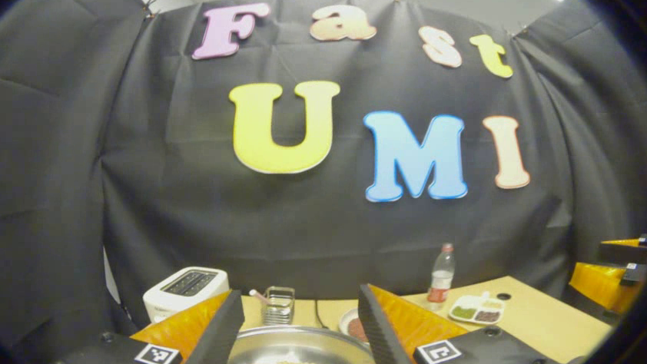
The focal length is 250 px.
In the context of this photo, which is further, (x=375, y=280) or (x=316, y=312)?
(x=375, y=280)

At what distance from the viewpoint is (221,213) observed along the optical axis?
28.22 inches

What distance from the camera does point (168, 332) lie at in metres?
0.073

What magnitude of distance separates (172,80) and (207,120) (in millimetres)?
282

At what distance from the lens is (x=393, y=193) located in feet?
2.504

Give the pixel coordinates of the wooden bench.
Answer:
[541, 322]

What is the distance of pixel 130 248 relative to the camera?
24.85 inches

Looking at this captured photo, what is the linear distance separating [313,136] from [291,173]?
0.477 feet

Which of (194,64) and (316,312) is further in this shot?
(194,64)

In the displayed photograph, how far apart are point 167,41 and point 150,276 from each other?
3.647 feet

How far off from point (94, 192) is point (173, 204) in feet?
1.041

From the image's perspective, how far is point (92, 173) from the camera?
571 millimetres

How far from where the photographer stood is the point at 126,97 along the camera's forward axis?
2.295 feet

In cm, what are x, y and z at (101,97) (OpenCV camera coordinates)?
(-83.2, -37.6, 59.3)

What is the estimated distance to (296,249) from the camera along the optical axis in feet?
2.416

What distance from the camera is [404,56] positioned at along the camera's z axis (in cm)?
80.0

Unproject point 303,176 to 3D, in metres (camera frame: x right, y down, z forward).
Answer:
(-0.059, -0.020, 0.740)
